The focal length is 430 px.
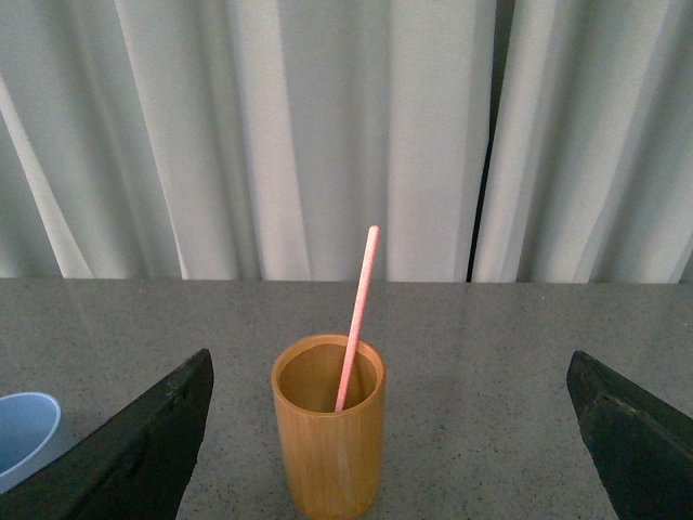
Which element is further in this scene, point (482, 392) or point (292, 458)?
point (482, 392)

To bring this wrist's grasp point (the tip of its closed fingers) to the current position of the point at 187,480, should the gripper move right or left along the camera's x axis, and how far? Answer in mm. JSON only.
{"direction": "left", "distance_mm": 41}

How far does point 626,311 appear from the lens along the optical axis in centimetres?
57.7

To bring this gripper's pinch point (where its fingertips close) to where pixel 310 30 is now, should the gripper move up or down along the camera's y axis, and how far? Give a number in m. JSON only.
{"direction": "up", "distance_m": 0.285}

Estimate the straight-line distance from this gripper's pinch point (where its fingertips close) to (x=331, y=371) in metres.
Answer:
0.256

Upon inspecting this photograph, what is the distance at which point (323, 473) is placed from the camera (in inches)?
11.86

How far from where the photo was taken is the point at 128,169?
2.102ft

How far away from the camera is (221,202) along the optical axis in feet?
2.022

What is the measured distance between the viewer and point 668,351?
0.508 metres

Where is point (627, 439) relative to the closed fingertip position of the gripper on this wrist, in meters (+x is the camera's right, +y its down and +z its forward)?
(0.045, 0.010, -0.020)

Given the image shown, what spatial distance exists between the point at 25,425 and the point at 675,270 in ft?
2.583

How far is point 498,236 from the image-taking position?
605 millimetres

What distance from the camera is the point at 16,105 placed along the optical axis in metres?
0.522

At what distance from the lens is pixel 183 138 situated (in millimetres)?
546

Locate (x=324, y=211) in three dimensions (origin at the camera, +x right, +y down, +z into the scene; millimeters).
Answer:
(-32, -74, 600)

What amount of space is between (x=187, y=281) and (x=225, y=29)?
0.355 metres

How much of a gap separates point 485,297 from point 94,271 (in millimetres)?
595

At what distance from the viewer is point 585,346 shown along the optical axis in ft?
1.697

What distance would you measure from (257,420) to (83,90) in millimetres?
479

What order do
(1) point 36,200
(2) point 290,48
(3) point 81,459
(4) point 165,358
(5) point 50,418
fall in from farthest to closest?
1. (1) point 36,200
2. (4) point 165,358
3. (2) point 290,48
4. (5) point 50,418
5. (3) point 81,459

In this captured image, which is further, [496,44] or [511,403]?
[496,44]

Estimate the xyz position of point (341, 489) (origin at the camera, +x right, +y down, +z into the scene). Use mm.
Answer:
(-4, 163, 312)

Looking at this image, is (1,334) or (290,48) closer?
(290,48)

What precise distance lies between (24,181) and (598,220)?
0.812m

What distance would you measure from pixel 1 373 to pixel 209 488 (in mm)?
318

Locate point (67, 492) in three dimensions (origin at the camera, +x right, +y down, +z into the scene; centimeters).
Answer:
(-4.0, 3.2, 6.1)

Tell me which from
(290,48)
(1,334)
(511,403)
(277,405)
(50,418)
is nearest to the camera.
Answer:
(277,405)
